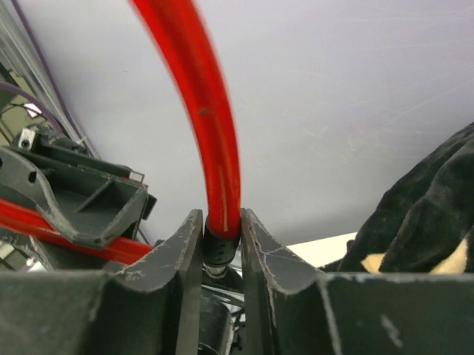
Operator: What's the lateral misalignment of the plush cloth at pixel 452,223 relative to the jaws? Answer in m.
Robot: right: 0.229 meters
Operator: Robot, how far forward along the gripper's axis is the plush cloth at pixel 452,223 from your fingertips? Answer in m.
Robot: 0.084 meters
